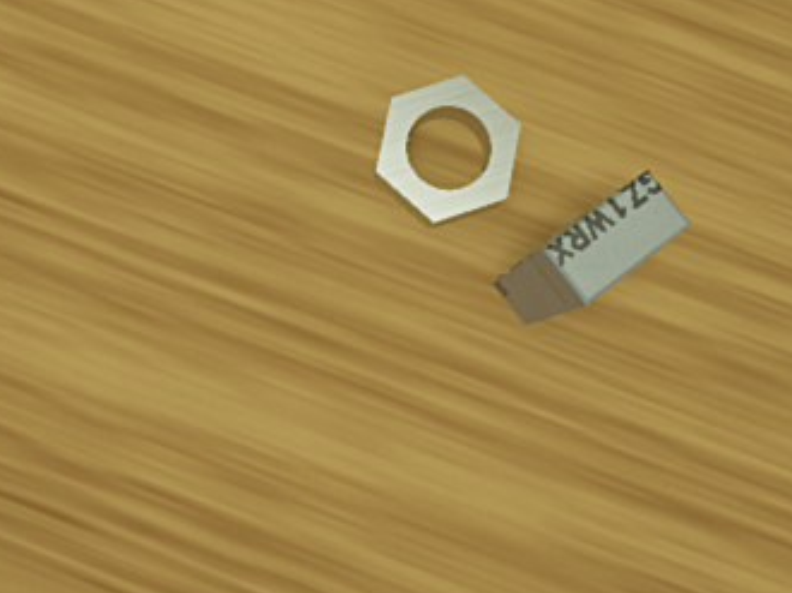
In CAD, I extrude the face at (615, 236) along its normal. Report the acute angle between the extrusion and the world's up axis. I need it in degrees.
0°
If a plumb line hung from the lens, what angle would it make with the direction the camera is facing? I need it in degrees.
5°
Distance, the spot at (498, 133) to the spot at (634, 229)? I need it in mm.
75 millimeters
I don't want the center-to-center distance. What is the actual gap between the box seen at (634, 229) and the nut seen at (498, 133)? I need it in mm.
14 millimeters
